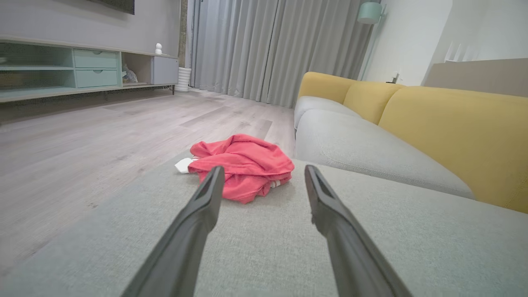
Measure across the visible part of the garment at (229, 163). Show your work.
Physical span ≈ 19.3 cm
Opposite edges: (190, 149), (283, 183)
Span in pixels = √((283 − 190)² + (183 − 149)²) = 99 px
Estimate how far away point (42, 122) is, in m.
1.244
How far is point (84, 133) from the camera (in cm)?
121.5
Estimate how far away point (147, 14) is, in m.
2.343
